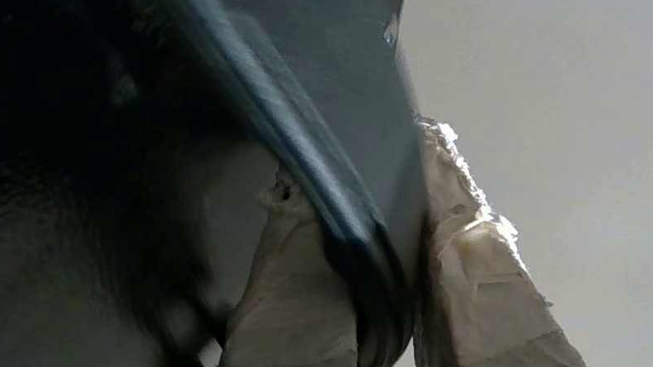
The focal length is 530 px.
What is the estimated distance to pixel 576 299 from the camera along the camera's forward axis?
0.396m

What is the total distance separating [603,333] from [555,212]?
0.309ft

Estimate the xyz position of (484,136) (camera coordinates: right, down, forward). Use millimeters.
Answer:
(122, -36, 409)

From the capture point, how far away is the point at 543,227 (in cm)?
40.0

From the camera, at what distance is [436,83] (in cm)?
41.7

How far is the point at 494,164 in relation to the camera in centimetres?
40.8

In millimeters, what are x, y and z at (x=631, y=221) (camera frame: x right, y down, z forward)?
(220, 27, 382)

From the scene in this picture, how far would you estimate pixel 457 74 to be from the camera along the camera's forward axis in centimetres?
41.2

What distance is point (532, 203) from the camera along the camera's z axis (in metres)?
0.401

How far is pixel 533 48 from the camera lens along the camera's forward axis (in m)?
0.395

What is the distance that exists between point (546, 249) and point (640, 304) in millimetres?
74

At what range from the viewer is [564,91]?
390 mm

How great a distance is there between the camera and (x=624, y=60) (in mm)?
377

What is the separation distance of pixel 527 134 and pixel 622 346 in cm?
16.9

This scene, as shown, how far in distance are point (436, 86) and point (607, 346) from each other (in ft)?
0.758

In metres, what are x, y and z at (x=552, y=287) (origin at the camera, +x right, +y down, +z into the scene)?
(0.170, 0.078, 0.400)

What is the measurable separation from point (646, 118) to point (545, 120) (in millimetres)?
68
